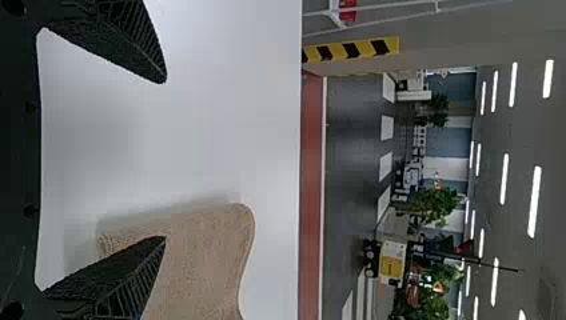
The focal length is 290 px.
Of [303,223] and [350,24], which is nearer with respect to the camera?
[350,24]

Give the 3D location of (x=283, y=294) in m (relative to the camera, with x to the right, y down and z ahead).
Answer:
(0.001, 0.243, 0.516)

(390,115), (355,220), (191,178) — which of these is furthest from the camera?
(390,115)

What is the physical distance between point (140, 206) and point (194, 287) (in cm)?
11.3

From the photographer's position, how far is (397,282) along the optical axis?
5158 mm

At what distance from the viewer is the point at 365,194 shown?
520.6cm

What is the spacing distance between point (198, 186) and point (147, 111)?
0.325 feet

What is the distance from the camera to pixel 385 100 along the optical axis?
21.807ft

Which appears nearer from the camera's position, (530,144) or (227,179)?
(227,179)

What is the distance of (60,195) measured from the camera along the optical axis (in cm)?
20.8

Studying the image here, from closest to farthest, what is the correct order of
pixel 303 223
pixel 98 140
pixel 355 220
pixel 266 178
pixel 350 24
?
pixel 98 140 < pixel 266 178 < pixel 350 24 < pixel 303 223 < pixel 355 220

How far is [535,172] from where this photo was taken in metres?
4.967

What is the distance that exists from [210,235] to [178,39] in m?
0.208

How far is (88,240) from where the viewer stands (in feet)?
0.739

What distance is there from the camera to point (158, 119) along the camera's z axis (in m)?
0.273

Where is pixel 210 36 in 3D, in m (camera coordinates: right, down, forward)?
(-0.082, -0.137, 0.324)

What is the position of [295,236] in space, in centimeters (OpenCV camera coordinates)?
(2.4, 14.7, 54.5)

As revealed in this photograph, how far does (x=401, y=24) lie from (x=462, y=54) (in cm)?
48.6

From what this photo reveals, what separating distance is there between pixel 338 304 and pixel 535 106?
5.153 metres

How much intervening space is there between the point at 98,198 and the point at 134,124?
0.223 feet

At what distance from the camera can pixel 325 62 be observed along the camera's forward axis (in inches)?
84.49

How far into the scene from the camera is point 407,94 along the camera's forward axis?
8365 mm

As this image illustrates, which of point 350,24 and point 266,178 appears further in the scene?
point 350,24
